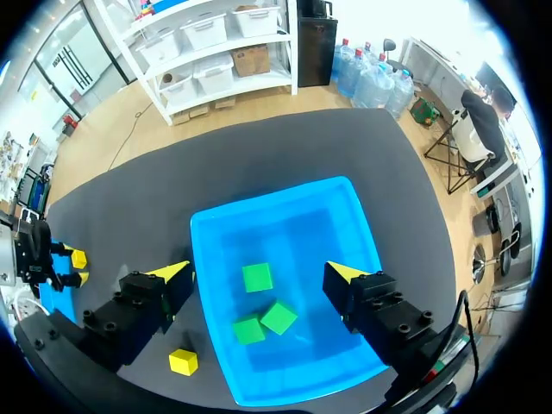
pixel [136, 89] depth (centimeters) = 184.0
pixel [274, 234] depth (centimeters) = 22.7
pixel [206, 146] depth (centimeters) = 29.8
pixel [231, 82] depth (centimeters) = 114.2
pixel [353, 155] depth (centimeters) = 26.3
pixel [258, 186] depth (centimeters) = 25.9
